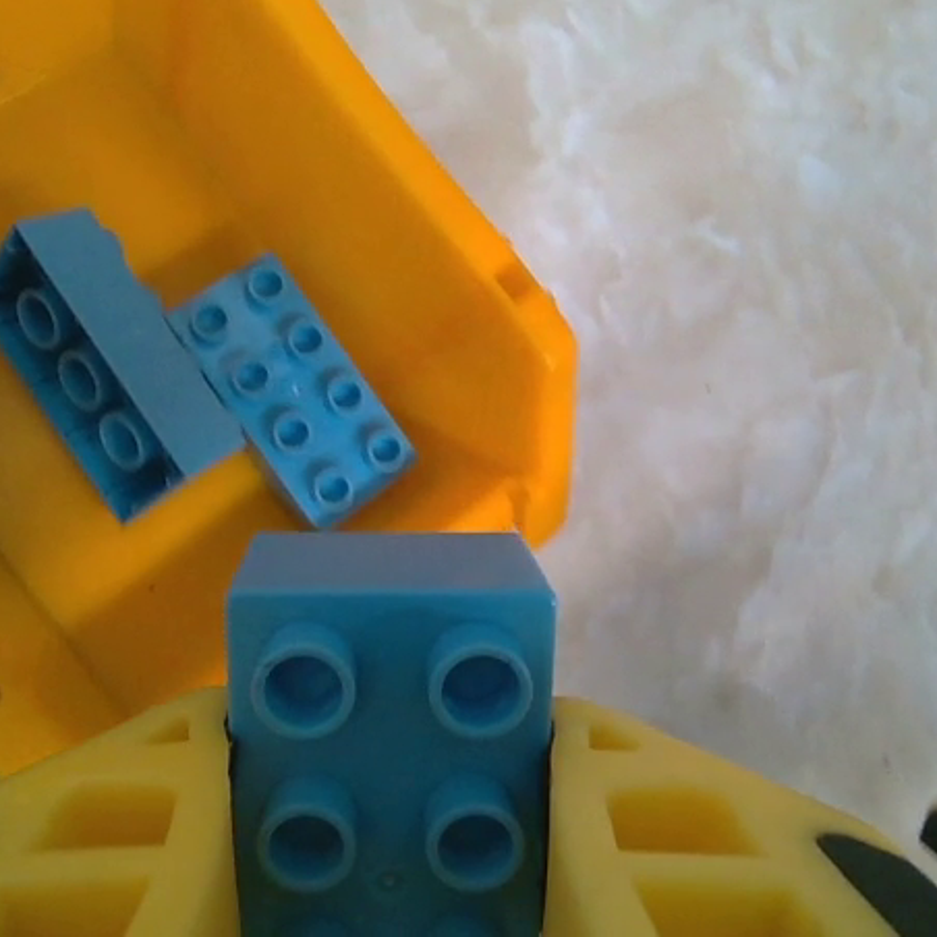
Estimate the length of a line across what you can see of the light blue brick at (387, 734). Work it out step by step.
Actual size: about 3.1 cm
Edges: (231, 734), (552, 734)
Size in pixels = 552 - 231 = 321 px
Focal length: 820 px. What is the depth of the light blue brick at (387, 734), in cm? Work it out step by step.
Depth = focal length * actual size / size in pixels = 820 * 3.1 / 321 = 7.9 cm
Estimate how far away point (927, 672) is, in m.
0.27
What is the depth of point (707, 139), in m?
0.27
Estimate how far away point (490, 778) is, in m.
0.08
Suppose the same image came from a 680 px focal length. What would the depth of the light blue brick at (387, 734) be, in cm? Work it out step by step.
Depth = focal length * actual size / size in pixels = 680 * 3.1 / 321 = 6.6 cm
